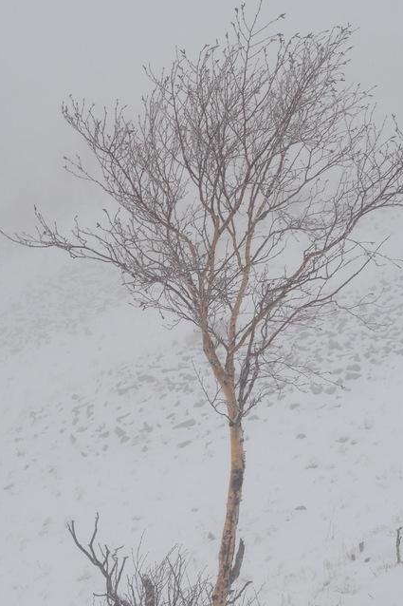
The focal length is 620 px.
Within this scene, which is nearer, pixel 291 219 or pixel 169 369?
pixel 291 219

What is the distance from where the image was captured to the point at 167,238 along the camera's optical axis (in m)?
5.76

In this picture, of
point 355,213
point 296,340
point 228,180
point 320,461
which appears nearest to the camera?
point 355,213

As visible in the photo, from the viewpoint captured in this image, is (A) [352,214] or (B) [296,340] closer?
(A) [352,214]

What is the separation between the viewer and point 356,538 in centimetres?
1058

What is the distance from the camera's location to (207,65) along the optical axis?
616 centimetres

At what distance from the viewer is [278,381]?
55.1 ft

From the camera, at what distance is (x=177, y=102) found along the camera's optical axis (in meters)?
5.94

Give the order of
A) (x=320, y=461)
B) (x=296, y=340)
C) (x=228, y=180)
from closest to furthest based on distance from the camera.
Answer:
1. (x=228, y=180)
2. (x=320, y=461)
3. (x=296, y=340)

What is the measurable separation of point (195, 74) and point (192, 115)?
0.55m

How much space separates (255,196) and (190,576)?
7651 millimetres

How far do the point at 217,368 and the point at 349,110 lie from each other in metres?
2.80

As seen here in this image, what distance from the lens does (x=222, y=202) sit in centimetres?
654

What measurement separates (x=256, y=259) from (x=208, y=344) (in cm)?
90

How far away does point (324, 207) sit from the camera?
6.84m

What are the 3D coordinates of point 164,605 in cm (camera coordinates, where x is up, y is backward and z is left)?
(-316, -629, 38)

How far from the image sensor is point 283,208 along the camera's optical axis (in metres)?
6.33

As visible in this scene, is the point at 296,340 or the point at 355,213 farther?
the point at 296,340

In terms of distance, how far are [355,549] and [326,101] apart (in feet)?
23.8

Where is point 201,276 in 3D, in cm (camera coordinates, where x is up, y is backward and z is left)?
(24, -559, -1)

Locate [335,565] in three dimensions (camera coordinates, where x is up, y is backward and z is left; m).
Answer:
(-4.22, -9.62, -2.17)

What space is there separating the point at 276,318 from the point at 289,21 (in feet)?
192

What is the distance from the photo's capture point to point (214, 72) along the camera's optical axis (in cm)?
599
